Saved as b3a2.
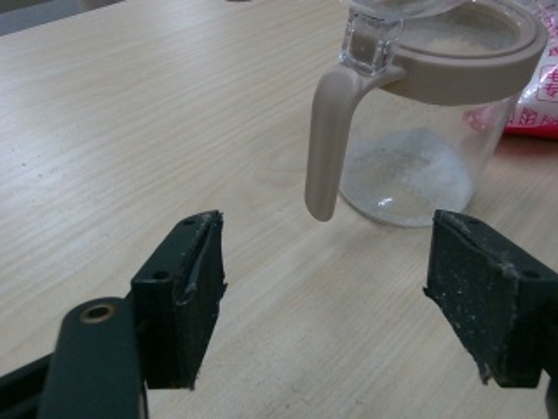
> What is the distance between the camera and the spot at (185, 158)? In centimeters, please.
Roughly 24.3 centimetres
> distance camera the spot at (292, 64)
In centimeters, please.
Roughly 32.6 centimetres
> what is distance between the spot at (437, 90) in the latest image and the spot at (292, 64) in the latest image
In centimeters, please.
Roughly 21.2 centimetres
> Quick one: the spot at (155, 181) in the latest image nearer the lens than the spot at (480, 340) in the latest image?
No
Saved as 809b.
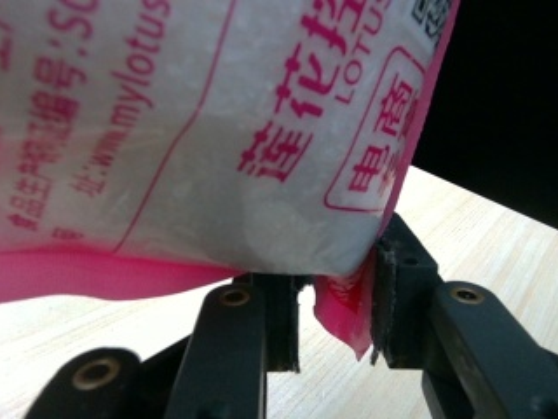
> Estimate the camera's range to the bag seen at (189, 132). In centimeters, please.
Roughly 5.6 centimetres
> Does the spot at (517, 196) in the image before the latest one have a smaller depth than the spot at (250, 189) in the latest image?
No
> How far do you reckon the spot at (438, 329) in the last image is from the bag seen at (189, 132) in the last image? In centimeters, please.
Roughly 5.6 centimetres
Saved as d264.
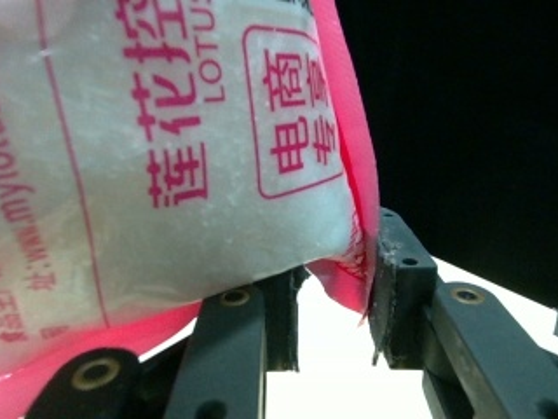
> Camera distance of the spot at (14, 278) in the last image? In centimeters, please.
Roughly 6.3 centimetres
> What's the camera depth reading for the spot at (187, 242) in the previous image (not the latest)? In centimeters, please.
Roughly 6.9 centimetres
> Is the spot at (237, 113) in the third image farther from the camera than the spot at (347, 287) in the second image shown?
No
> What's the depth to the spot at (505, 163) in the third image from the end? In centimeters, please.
Roughly 23.0 centimetres
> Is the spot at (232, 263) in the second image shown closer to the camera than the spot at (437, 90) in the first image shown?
Yes
